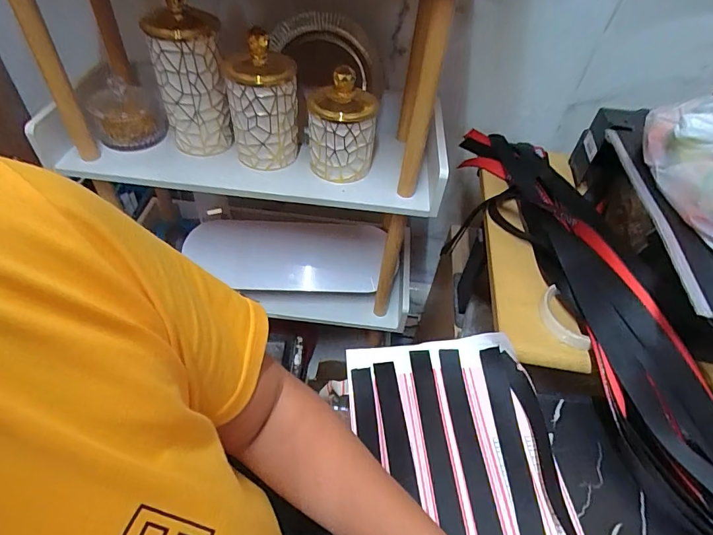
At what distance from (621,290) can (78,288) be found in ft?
1.716

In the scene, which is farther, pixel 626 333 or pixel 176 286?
pixel 626 333

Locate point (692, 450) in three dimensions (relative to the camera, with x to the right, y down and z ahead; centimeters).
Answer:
(33.8, 18.4, 43.0)

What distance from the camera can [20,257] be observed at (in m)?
0.167

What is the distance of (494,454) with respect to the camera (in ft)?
1.451

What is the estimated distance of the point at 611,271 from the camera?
50.3 centimetres

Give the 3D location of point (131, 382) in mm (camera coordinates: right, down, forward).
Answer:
(-102, 52, 193)

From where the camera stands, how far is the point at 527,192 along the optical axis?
667 millimetres

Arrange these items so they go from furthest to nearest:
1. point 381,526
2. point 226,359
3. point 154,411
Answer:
point 381,526
point 226,359
point 154,411

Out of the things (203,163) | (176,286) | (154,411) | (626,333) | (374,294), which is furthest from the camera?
(374,294)

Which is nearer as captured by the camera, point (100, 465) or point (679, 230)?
point (100, 465)

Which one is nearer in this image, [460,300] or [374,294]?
[460,300]

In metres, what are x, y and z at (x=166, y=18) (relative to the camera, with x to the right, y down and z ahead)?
(-0.295, -0.386, 0.660)

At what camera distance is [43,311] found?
171mm

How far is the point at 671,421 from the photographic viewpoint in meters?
0.442

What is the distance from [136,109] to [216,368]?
0.618 m

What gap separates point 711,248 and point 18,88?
91.3 cm

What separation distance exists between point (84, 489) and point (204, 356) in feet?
0.319

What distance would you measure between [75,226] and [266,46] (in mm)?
567

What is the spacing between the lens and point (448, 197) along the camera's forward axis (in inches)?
40.91

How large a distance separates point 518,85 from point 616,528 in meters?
0.723

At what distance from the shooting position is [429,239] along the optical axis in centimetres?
112.4

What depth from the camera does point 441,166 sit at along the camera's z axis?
59.8cm
